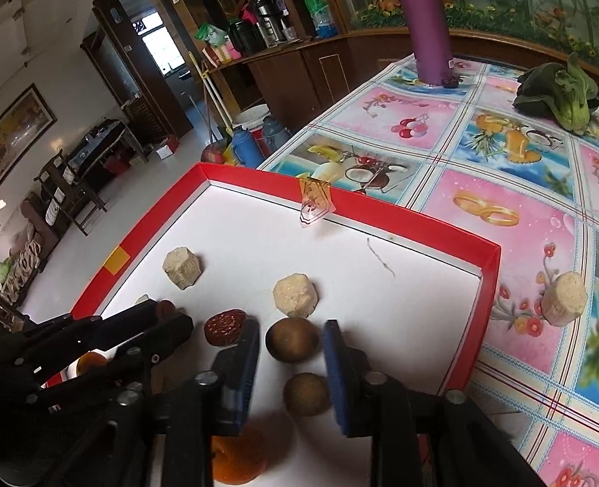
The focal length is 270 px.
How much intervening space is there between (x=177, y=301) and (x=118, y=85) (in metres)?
4.765

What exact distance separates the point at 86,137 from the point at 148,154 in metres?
0.979

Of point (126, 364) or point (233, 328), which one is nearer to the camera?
point (126, 364)

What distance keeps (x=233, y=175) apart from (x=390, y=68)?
0.329 m

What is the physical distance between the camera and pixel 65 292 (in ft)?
5.818

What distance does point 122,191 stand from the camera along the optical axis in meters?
2.689

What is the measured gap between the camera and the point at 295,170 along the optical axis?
0.241 metres

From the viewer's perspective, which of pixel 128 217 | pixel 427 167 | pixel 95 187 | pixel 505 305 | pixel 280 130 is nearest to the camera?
pixel 505 305

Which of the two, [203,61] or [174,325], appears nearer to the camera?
[174,325]

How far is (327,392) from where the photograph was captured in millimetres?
106

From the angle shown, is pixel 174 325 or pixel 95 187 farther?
pixel 95 187

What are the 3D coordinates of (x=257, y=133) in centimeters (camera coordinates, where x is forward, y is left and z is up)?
(158.0, 25.5, 68.9)

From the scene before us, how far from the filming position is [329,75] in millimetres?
1164

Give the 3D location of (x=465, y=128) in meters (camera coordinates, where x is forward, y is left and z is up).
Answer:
(0.222, -0.171, 0.120)

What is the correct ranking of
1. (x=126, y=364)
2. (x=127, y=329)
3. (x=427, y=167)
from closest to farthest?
(x=126, y=364), (x=127, y=329), (x=427, y=167)

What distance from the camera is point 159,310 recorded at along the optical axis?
0.522 feet

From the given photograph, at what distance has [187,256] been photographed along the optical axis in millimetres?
176

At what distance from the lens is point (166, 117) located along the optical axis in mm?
2874

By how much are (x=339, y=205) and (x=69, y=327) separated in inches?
7.43

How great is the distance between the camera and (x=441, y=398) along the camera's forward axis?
66 mm

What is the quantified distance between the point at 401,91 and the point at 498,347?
0.339 metres

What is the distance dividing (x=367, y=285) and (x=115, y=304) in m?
0.211

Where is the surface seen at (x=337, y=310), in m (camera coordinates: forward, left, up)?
(0.142, -0.021, -0.036)
